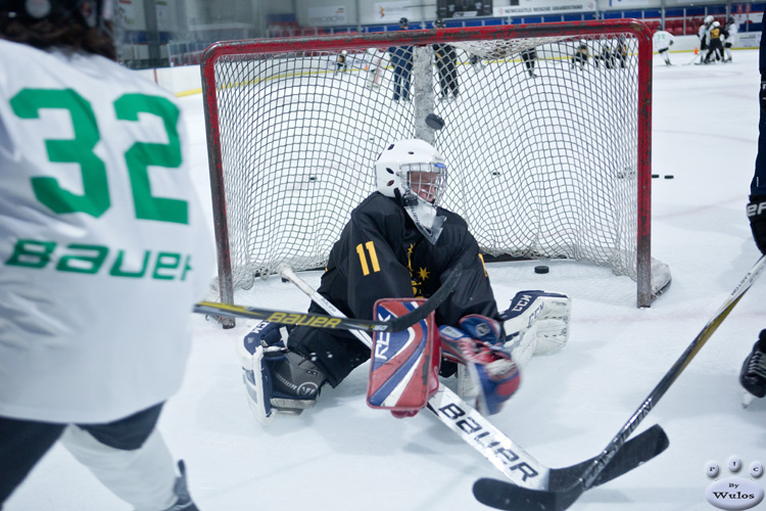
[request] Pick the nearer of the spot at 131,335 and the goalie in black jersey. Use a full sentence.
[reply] Between the spot at 131,335 and the goalie in black jersey, the one closer to the camera is the spot at 131,335.
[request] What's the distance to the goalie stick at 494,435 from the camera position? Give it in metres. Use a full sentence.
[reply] Along the camera's viewing axis, the goalie stick at 494,435 is 3.60 metres out.
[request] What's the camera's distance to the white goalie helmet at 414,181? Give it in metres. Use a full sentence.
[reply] The camera is separated from the white goalie helmet at 414,181 by 3.95 metres.
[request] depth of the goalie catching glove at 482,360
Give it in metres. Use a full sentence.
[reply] The distance from the camera to the goalie catching glove at 482,360 is 3.68 metres.
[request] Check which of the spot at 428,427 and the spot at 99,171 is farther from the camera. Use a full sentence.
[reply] Of the spot at 428,427 and the spot at 99,171, the more distant from the viewpoint is the spot at 428,427.
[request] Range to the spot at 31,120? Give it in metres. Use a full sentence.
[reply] From where the picture was taken, the spot at 31,120 is about 2.38 metres away.
